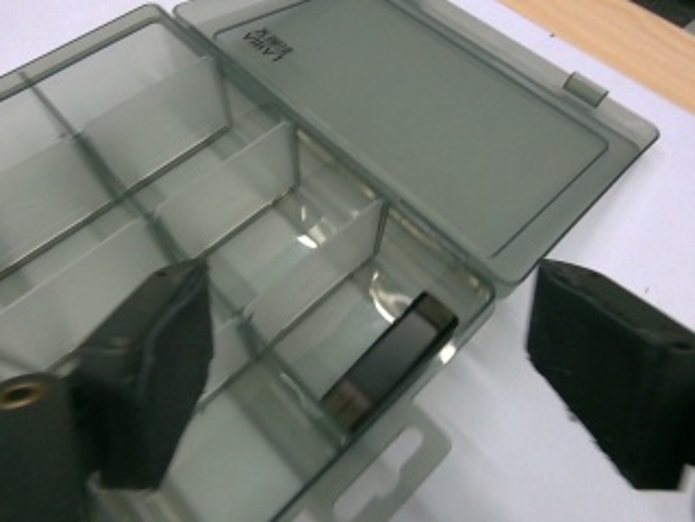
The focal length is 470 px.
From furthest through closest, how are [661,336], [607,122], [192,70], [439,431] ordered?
[607,122] > [192,70] > [439,431] > [661,336]

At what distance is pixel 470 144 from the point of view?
0.224m

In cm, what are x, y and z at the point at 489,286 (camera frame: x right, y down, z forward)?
(4.5, 0.8, 15.2)

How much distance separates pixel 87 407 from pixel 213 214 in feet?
0.405

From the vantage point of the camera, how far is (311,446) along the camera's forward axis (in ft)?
0.531

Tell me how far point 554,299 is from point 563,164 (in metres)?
0.154

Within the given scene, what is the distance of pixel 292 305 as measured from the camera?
16.8 cm

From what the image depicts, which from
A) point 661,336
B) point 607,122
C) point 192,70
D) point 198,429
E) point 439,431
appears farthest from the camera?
point 607,122

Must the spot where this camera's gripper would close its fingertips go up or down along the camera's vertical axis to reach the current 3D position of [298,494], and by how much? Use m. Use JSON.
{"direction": "down", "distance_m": 0.053}

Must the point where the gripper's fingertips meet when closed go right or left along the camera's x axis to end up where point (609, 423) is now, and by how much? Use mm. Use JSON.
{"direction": "right", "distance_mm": 37}

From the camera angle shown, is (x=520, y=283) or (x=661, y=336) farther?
(x=520, y=283)

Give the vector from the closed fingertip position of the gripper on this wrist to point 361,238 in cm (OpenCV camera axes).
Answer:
(0.0, -1.4, 5.7)

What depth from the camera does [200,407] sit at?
164 mm

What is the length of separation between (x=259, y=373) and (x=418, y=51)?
187 millimetres

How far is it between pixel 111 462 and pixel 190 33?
0.633 feet

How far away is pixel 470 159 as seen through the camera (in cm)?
22.0

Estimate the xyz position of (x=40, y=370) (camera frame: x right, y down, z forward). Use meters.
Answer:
(-0.109, 0.039, 0.163)

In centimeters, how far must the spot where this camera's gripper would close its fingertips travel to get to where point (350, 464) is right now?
4.9

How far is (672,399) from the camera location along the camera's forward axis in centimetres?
6.7

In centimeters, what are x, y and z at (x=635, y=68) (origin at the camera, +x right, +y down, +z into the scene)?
(16.9, -11.3, 28.2)

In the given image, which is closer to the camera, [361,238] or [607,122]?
[361,238]

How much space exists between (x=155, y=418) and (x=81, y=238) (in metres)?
0.159

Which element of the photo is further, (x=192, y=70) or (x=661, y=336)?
(x=192, y=70)

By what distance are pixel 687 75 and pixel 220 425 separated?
31.9 cm

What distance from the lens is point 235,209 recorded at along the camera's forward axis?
0.188 m

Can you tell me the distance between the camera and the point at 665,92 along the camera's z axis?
275 millimetres

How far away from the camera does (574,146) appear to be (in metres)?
0.225
